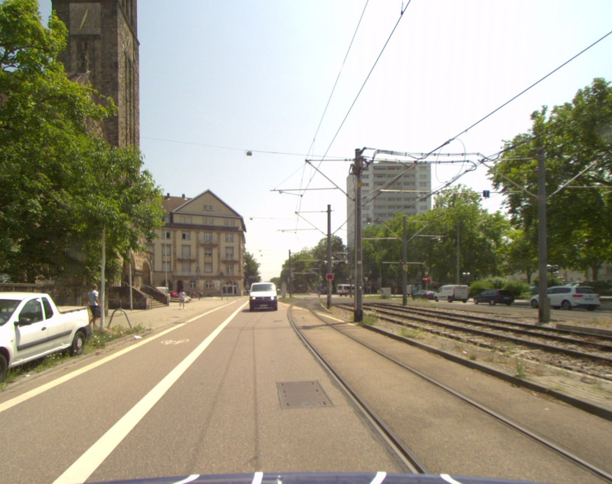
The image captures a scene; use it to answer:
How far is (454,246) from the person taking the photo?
7364 cm

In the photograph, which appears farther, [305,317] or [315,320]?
[305,317]

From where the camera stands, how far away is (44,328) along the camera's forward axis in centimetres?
657

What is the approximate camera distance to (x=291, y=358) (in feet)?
26.9

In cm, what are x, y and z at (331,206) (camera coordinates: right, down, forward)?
(159, -245, 2757)

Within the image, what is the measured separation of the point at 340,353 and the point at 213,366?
10.1 feet

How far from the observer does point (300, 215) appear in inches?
1091

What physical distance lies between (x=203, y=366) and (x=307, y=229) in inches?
807

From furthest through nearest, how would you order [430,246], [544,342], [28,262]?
[430,246] → [28,262] → [544,342]

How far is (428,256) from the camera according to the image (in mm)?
82180

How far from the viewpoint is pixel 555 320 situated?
1737 cm

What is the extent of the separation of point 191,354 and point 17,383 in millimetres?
3901

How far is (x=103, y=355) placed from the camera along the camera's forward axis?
28.6ft

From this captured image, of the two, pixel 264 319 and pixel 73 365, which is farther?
pixel 264 319

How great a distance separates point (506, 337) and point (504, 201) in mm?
35688

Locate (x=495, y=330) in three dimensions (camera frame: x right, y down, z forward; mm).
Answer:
(7220, 3517, 14907)

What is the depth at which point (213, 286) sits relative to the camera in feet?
242

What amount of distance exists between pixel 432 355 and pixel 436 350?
2.17 feet

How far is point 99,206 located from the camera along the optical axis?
9856 millimetres

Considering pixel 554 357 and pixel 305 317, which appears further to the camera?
pixel 305 317

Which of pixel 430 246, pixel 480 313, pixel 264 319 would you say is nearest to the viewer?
pixel 264 319

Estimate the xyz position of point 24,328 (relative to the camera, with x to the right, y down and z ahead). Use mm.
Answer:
(-5111, 1523, 5789)

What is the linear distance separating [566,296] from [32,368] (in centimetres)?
3063
